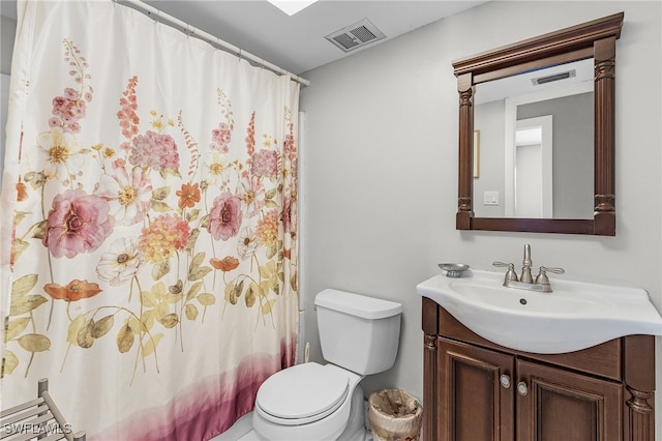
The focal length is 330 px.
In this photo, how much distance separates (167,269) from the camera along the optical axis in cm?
154

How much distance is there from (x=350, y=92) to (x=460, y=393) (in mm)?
1682

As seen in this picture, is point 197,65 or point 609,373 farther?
point 197,65

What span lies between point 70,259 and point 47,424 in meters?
0.56

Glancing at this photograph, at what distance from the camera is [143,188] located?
1453 millimetres

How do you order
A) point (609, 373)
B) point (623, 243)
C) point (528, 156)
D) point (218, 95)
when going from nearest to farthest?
point (609, 373) → point (623, 243) → point (528, 156) → point (218, 95)

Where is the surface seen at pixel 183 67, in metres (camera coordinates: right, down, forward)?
(-0.71, -0.74, 1.59)

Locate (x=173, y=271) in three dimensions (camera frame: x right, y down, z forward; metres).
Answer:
(-0.75, 0.24, 1.56)

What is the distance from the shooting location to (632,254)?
3.99 ft

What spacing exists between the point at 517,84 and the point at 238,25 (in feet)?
4.61

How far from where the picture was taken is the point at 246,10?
1599mm

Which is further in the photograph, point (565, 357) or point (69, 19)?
point (69, 19)

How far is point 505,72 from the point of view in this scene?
4.89 ft

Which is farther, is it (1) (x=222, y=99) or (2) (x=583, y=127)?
(1) (x=222, y=99)

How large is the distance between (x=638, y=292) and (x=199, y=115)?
1.99m

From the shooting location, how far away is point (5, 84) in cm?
144

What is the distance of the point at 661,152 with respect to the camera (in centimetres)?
117

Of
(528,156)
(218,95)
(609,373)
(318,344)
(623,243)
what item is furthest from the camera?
(318,344)

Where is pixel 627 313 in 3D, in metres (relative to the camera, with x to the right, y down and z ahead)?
(0.88, 0.28, 0.98)

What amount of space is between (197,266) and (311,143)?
43.3 inches

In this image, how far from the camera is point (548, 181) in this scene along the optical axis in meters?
1.41

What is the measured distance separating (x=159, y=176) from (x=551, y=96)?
1765 mm

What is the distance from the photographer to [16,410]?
3.22 ft
